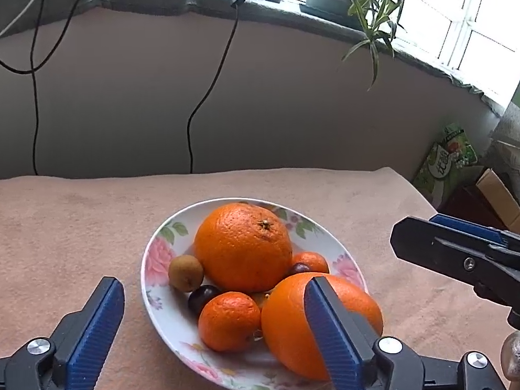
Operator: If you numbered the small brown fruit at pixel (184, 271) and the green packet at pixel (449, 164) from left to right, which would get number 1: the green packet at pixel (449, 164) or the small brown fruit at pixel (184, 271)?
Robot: the small brown fruit
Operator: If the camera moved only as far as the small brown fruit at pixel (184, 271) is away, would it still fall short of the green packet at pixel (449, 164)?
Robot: yes
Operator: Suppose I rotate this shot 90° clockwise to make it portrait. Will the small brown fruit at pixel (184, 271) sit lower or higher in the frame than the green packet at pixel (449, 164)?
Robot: higher
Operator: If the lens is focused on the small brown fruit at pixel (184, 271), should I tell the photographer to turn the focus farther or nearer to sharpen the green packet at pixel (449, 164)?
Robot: farther
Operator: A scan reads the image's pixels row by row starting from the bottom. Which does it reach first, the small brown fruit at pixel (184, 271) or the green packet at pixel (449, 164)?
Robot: the small brown fruit
